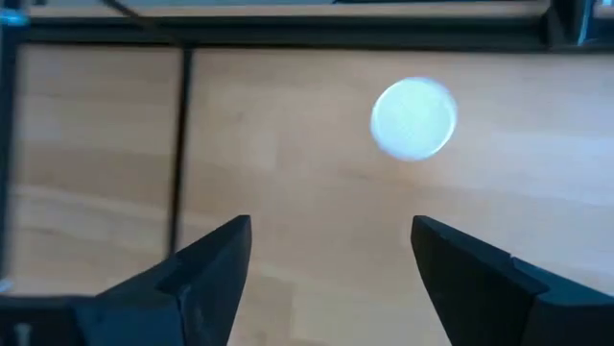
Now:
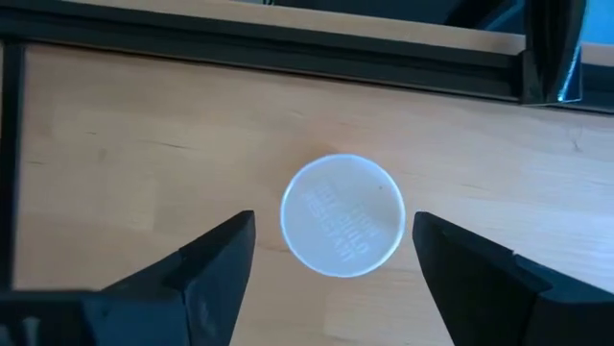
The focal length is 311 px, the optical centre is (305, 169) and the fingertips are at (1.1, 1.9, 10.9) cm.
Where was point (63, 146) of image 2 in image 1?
[215, 113]
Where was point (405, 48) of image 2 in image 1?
[455, 20]
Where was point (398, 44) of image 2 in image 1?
[449, 18]
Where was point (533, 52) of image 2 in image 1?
[555, 8]
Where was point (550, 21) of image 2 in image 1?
out of view
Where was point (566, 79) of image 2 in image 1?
[582, 23]
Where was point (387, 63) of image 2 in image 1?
[442, 32]
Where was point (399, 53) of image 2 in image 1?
[450, 23]
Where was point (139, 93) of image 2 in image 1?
[268, 73]
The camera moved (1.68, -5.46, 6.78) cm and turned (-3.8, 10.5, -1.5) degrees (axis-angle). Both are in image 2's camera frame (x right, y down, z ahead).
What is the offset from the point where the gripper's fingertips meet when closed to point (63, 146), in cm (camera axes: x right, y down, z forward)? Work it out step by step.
Match in image 1: (215, 113)
Lens distortion: small
Corrected for the turn = (215, 113) rotated by (3.8, -10.5, 1.5) degrees = (149, 83)
Parallax in x = 149 - 63 = 86 px
Pixels from centre = 149 - 305 = -156 px
Depth = (focal length * move right - pixels from centre * move ahead) / parallax = (311 * 1.68 - (-156) * 6.78) / 86 = (522.48 - (-1057.68)) / 86 = 1580.16 / 86 = 18.4 cm
Right of the camera ~ -14.5 cm
Down from the camera ~ -1.4 cm
From the fingertips = (right, down, depth) - fingertips = (-14.5, -1.4, 18.4) - (1.1, 1.9, 10.9) = (-15.6, -3.3, 7.5) cm
Between the fingers? no
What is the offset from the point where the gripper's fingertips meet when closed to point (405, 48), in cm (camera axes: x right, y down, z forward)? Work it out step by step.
Match in image 1: (455, 20)
Lens distortion: small
Corrected for the turn = (455, 20) rotated by (3.8, -10.5, 1.5) degrees = (397, 8)
Parallax in y = 8 - 48 = -40 px
Pixels from centre = 8 - 169 = -161 px
Depth = (focal length * move down - pixels from centre * move ahead) / parallax = (311 * (-5.46) - (-161) * 6.78) / (-40) = (-1698.06 - (-1091.58)) / (-40) = -606.48 / (-40) = 15.2 cm
Right of the camera = (x - centre x) * depth / focal length = (405 - 305) * 15.2 / 311 = 4.9 cm
Down from the camera = (y - centre y) * depth / focal length = (48 - 169) * 15.2 / 311 = -5.9 cm
From the fingertips = (right, down, depth) - fingertips = (4.9, -5.9, 15.2) - (1.1, 1.9, 10.9) = (3.8, -7.8, 4.3) cm
Between the fingers? no
